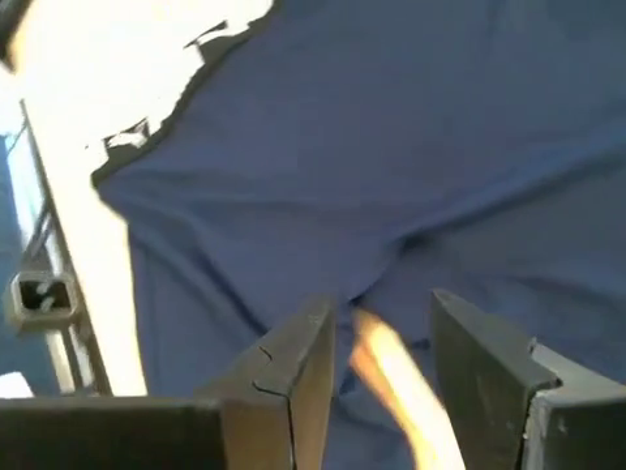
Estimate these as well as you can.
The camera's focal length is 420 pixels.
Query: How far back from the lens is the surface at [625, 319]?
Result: 6.5 inches
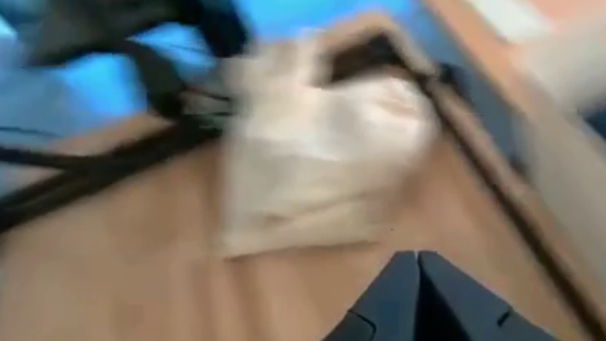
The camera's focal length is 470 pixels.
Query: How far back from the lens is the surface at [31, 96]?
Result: 98.9 inches
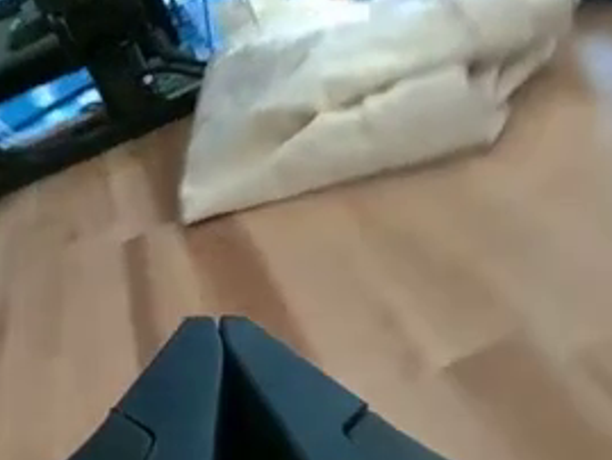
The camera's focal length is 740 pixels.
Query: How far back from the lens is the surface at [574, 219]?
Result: 15.4 inches
